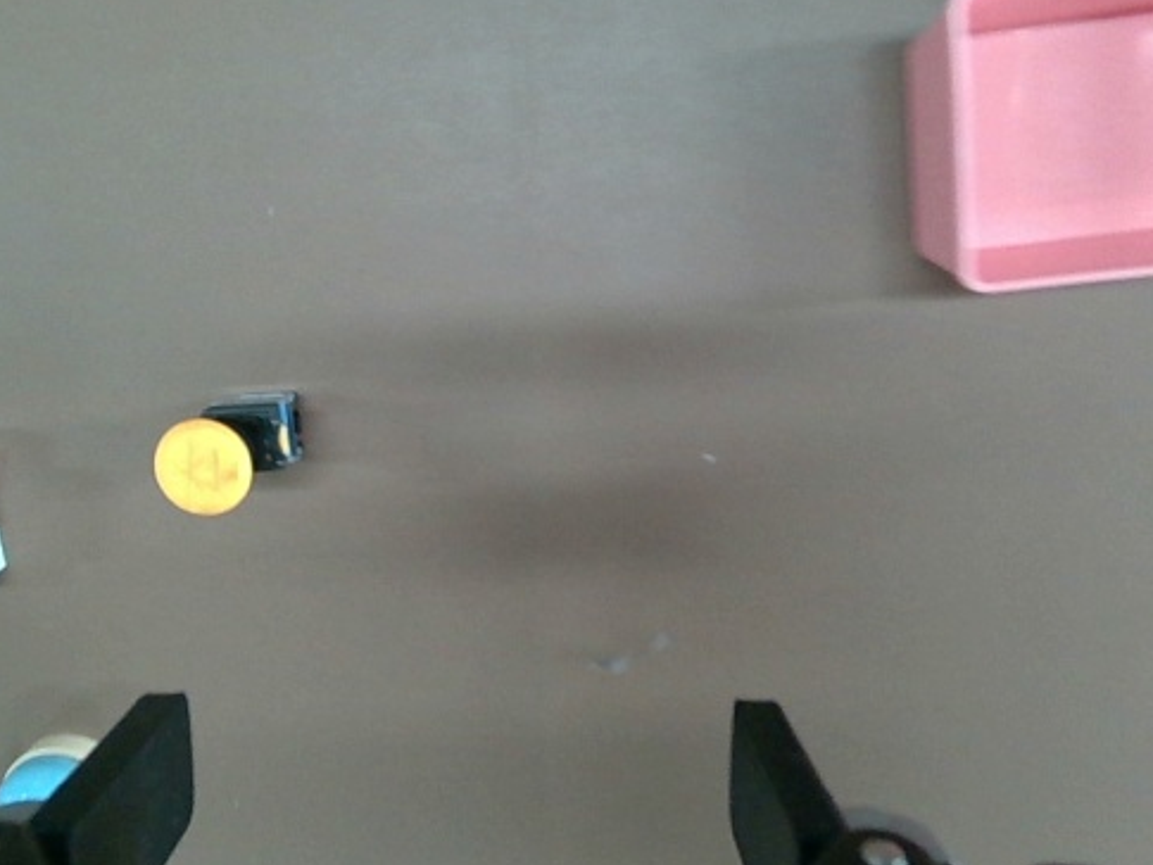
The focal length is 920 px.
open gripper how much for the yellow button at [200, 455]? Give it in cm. 3.9 centimetres
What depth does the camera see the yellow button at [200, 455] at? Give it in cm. 36.1 centimetres
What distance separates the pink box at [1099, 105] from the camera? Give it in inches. 15.2 inches
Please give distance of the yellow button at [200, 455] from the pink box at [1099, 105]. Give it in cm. 39.9 centimetres
